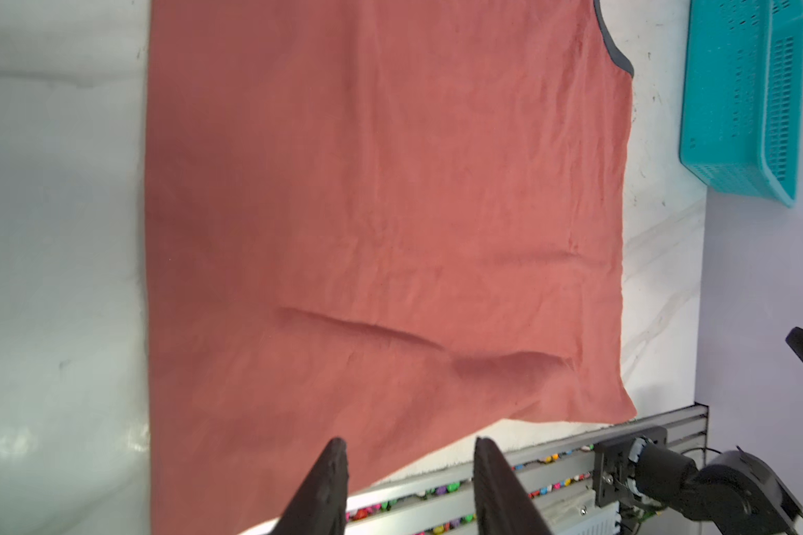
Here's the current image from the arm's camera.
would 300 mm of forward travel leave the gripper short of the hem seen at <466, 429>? nope
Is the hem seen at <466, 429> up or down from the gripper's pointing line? It's down.
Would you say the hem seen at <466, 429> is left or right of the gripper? Right, as far as I can tell.
